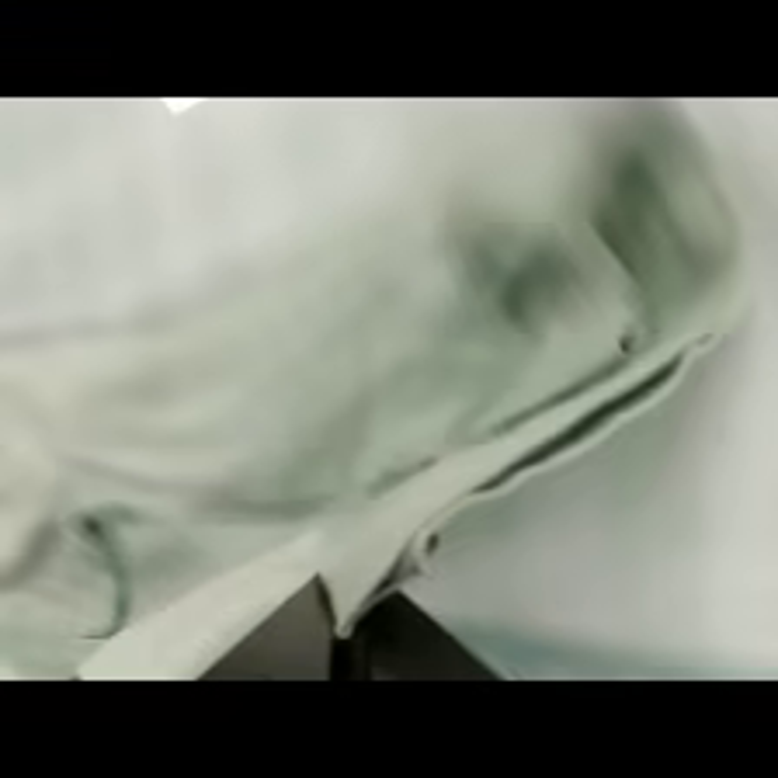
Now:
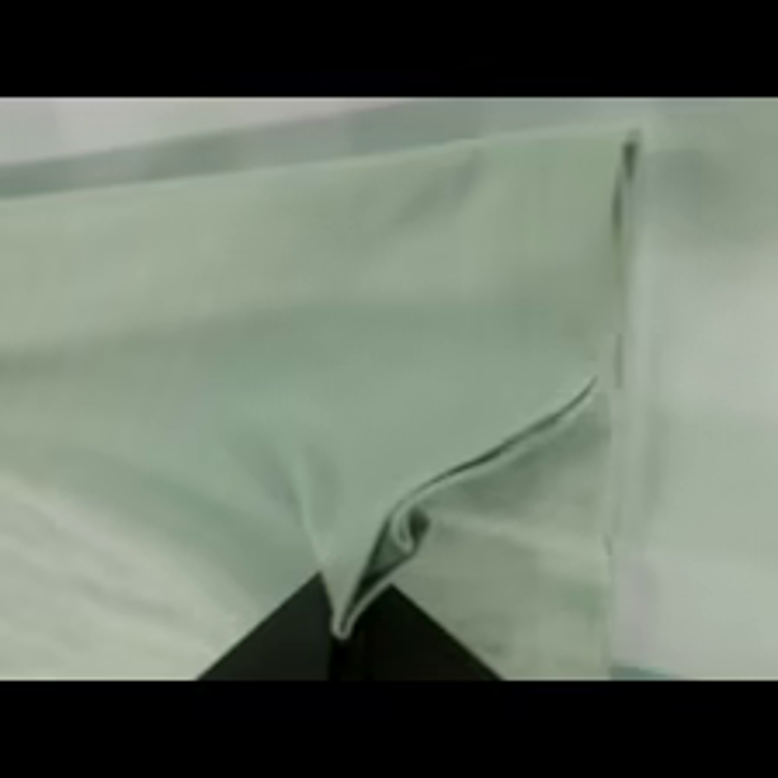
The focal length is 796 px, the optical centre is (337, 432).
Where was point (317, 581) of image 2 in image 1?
on the gripper
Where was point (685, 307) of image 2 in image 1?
out of view
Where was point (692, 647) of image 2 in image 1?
out of view
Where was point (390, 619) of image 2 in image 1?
on the gripper
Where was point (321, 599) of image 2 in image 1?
on the gripper
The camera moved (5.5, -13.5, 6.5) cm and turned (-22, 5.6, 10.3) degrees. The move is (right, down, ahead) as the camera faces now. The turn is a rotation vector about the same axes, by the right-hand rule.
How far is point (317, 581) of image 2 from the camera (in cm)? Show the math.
Same point in image 1: it moves with the camera, so can't triangulate
Depth by eye ≈ 18.0 cm
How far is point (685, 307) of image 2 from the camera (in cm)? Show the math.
Same point in image 1: out of view, so can't triangulate
Depth by eye ≈ 19.7 cm
